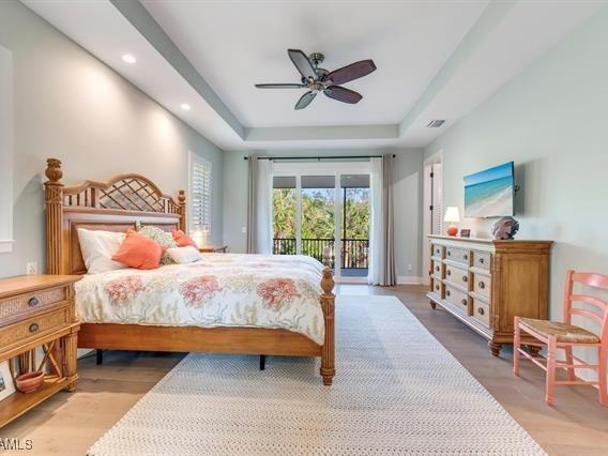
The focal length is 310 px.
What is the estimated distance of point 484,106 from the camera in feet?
13.5

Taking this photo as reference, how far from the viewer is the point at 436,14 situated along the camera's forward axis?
9.00ft

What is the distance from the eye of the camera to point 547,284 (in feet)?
9.56

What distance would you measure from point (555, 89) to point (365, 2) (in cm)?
187

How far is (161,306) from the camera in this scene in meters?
2.40

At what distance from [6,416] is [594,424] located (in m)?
3.50

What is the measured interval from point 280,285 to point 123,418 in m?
1.29

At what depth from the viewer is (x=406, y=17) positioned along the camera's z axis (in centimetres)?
280

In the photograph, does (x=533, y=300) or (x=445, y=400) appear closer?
(x=445, y=400)

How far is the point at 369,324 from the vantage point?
3789mm

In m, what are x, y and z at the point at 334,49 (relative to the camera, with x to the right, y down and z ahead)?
(0.32, -1.89, 3.33)

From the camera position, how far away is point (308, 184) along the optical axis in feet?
22.0

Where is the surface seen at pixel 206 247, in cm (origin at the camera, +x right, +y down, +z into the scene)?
(-156, 31, 494)

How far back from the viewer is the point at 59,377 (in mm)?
2227

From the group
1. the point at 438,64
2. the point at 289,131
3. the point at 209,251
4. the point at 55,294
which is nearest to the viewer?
the point at 55,294

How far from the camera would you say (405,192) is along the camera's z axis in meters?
6.45

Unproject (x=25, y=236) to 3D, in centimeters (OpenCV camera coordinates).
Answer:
(-212, 6, 235)

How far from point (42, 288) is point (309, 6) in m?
2.91

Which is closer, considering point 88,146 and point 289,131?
point 88,146

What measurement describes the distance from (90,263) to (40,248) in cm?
38

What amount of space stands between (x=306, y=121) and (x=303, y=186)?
4.86 feet

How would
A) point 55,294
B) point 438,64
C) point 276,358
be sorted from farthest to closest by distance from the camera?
1. point 438,64
2. point 276,358
3. point 55,294

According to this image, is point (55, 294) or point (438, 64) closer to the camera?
point (55, 294)
